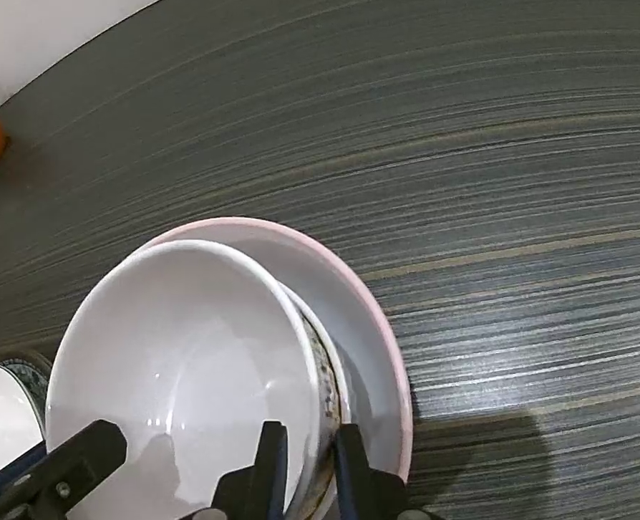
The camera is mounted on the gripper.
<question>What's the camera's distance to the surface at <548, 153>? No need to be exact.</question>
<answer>22 centimeters.</answer>
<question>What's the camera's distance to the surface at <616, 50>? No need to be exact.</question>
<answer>23 centimeters.</answer>
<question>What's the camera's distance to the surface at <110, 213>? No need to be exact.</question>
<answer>31 centimeters.</answer>
